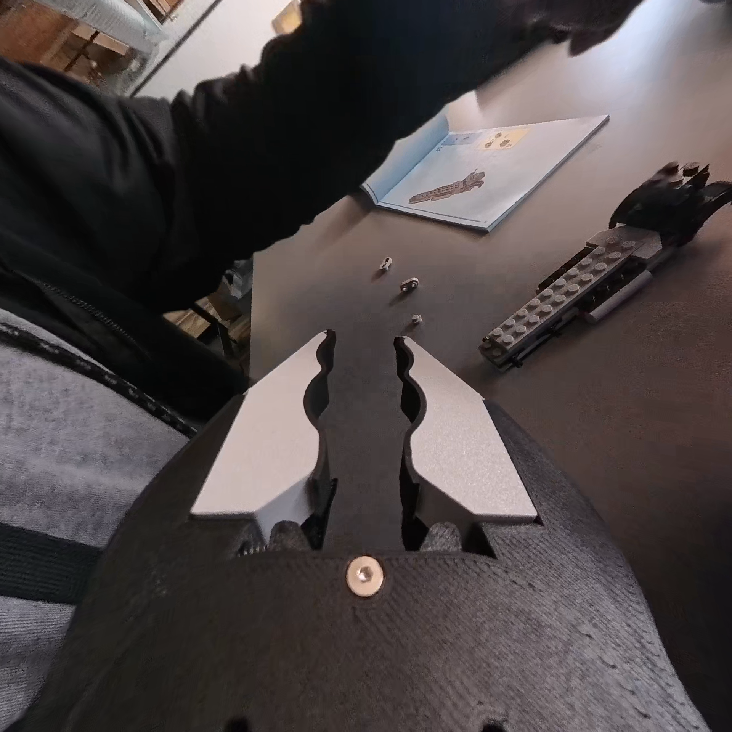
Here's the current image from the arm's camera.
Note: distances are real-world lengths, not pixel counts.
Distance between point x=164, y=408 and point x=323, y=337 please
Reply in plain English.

Best guess: 17.5 centimetres.

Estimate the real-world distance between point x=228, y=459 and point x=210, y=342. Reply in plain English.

Roughly 258.4 centimetres.

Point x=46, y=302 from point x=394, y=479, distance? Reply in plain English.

Just about 24.0 centimetres.

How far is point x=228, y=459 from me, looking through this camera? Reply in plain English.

That's 7.4 centimetres.

